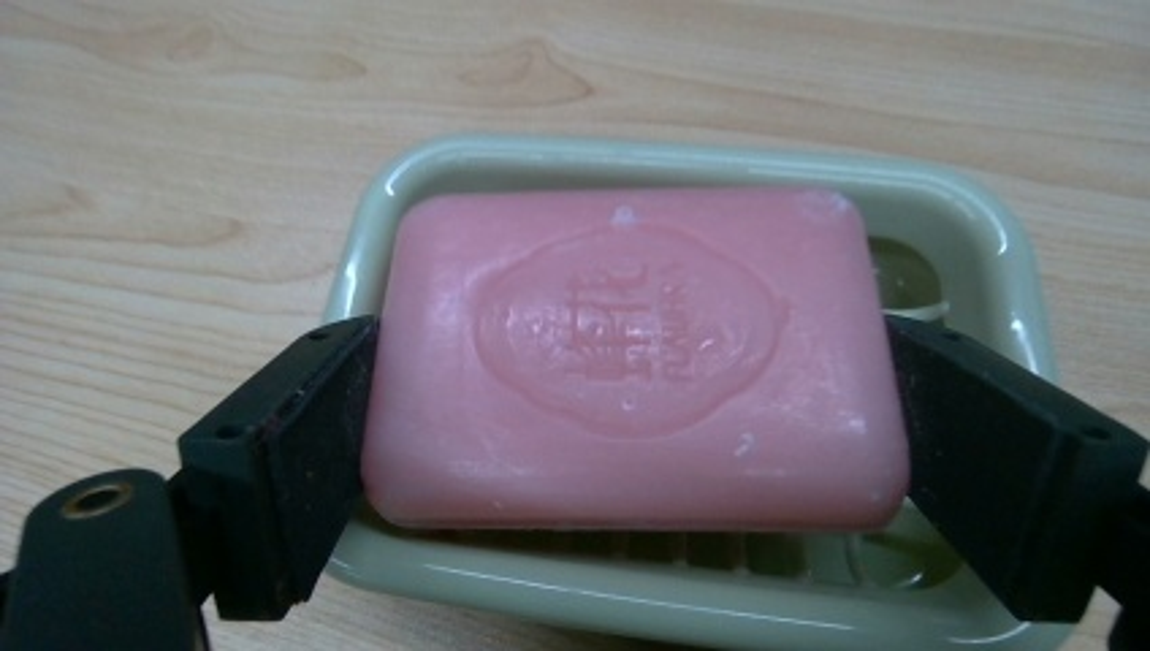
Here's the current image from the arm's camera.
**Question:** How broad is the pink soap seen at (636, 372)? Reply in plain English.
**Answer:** I'd put it at 6.7 centimeters.

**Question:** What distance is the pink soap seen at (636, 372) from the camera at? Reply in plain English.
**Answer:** About 8.5 centimeters from the camera.

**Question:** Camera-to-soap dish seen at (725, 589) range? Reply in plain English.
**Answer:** Roughly 8.5 centimeters.

